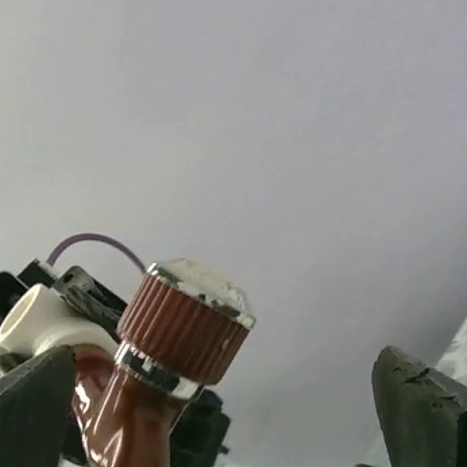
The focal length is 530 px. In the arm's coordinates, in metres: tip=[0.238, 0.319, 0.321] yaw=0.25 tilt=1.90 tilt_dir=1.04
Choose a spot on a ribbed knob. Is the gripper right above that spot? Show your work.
Ribbed knob: at (188, 323)
Going straight down, the gripper lands at: (222, 359)
Gap right in the picture: about 0.005 m, after correcting for the viewing angle (in raw pixels, the point is left of the landing spot)
Gap up in the picture: about 0.001 m
Picture right, in the arm's axes = (cos(yaw), sin(yaw)) = (cos(0.25), sin(0.25)) = (0.969, 0.247)
Picture up, in the arm's axes = (-sin(yaw), cos(yaw)) = (-0.247, 0.969)
Move = gap right * picture right + gap up * picture up = 0.005 * (0.969, 0.247) + 0.001 * (-0.247, 0.969) = (0.005, 0.002) m
Target = tip + move = (0.238, 0.319) + (0.005, 0.002) = (0.243, 0.321) m
Length of the move = sqrt(0.005^2 + 0.002^2) = 0.005 m
Lined up (within 0.02 m)? 0.005 < 0.02, so yes
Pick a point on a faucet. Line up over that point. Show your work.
Faucet: at (126, 444)
Going straight down, the gripper lands at: (222, 359)
Gap right in the picture: about -0.034 m
Gap up in the picture: about 0.000 m
Picture right, in the arm's axes = (cos(yaw), sin(yaw)) = (cos(0.25), sin(0.25)) = (0.969, 0.247)
Picture up, in the arm's axes = (-sin(yaw), cos(yaw)) = (-0.247, 0.969)
Move = gap right * picture right + gap up * picture up = -0.034 * (0.969, 0.247) + 0.000 * (-0.247, 0.969) = (-0.033, -0.008) m
Target = tip + move = (0.238, 0.319) + (-0.033, -0.008) = (0.205, 0.311) m
Length of the move = sqrt((-0.033)^2 + (-0.008)^2) = 0.034 m
Lined up already (within 0.02 m)? 0.034 >= 0.02, so no
